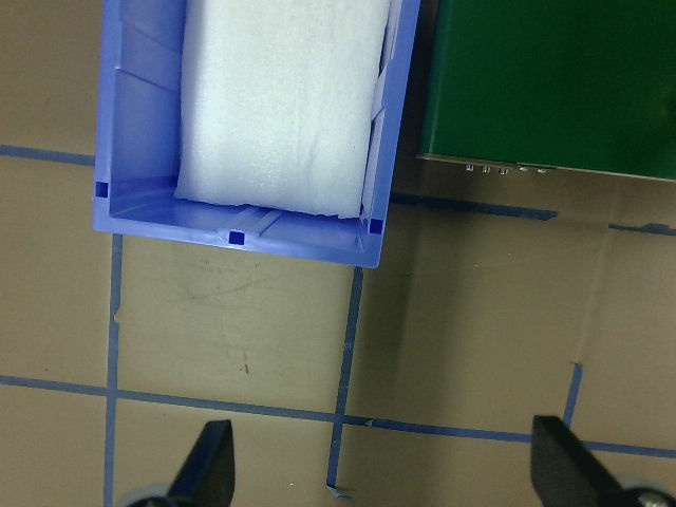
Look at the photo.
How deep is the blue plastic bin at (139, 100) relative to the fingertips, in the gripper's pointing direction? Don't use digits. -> twenty-one centimetres
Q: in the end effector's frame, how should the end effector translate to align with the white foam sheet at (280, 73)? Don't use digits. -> left six centimetres / up eighteen centimetres
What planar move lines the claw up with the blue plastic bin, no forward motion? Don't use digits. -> left sixteen centimetres / up fifteen centimetres
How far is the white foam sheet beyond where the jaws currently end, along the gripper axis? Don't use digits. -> twenty-eight centimetres
